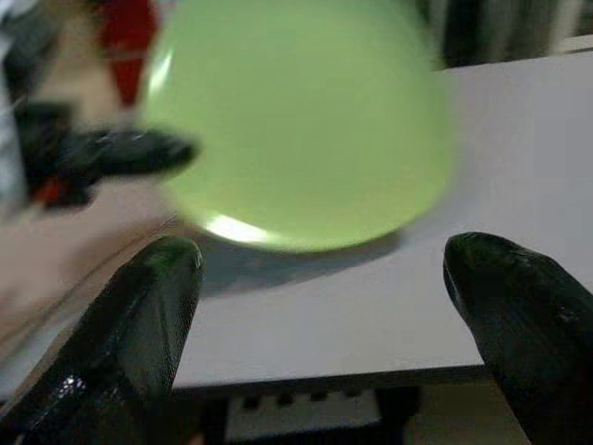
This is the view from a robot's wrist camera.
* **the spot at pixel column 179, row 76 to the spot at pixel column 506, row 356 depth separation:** 7.4 in
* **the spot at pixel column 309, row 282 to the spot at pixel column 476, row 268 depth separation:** 7.3 in
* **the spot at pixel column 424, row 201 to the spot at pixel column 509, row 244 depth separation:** 8.3 in
